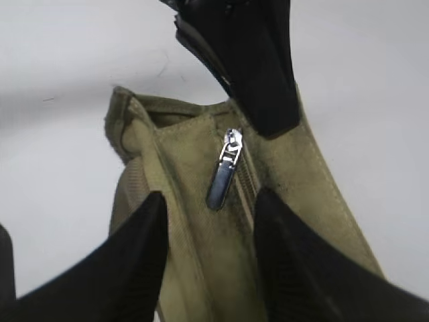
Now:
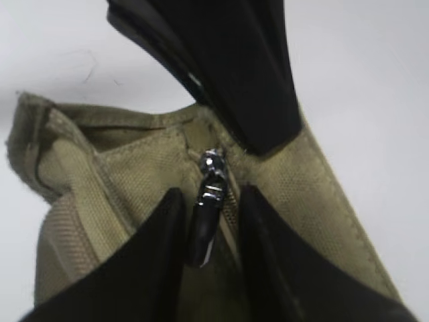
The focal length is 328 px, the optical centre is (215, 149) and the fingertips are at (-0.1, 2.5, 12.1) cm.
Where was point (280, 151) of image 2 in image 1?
[283, 135]
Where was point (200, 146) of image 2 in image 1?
[226, 127]
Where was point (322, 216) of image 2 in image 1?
[312, 182]
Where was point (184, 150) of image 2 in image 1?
[214, 129]
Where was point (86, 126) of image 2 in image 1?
[153, 111]
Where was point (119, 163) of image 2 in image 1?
[170, 136]
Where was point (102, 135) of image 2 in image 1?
[164, 118]
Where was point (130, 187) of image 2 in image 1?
[176, 153]
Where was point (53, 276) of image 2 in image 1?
[123, 213]
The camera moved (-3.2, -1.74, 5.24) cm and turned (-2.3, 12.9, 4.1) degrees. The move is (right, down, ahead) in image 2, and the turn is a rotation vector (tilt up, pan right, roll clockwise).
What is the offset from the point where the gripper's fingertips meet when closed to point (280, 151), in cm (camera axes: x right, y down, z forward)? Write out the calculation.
Same point in image 1: (283, 135)
Lens distortion: small
With the camera's turn undone = (283, 135) rotated by (2.3, -12.9, -4.1) degrees = (207, 120)
Shift in x = 207 - 280 = -73 px
Pixels from centre = 207 - 215 = -8 px
Depth = (focal length * move right - pixels from centre * move ahead) / shift = (328 * (-3.2) - (-8) * 5.24) / (-73) = (-1049.6 - (-41.92)) / (-73) = -1007.68 / (-73) = 13.8 cm
Right of the camera = (x - centre x) * depth / focal length = (280 - 215) * 13.8 / 328 = 2.7 cm
Down from the camera = (y - centre y) * depth / focal length = (151 - 149) * 13.8 / 328 = 0.1 cm
From the fingertips = (right, down, depth) - fingertips = (2.7, 0.1, 13.8) - (-0.1, 2.5, 12.1) = (2.8, -2.4, 1.7) cm
Is that point where the fingertips would close? no
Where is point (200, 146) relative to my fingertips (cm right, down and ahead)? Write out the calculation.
Same point in image 1: (226, 127)
Lens distortion: small
With the camera's turn undone = (226, 127) rotated by (2.3, -12.9, -4.1) degrees = (149, 115)
Shift in x = 149 - 200 = -51 px
Pixels from centre = 149 - 215 = -66 px
Depth = (focal length * move right - pixels from centre * move ahead) / shift = (328 * (-3.2) - (-66) * 5.24) / (-51) = (-1049.6 - (-345.84)) / (-51) = -703.76 / (-51) = 13.8 cm
Right of the camera = (x - centre x) * depth / focal length = (200 - 215) * 13.8 / 328 = -0.6 cm
Down from the camera = (y - centre y) * depth / focal length = (146 - 149) * 13.8 / 328 = -0.1 cm
From the fingertips = (right, down, depth) - fingertips = (-0.6, -0.1, 13.8) - (-0.1, 2.5, 12.1) = (-0.5, -2.6, 1.7) cm
Is that point where the fingertips would close? no
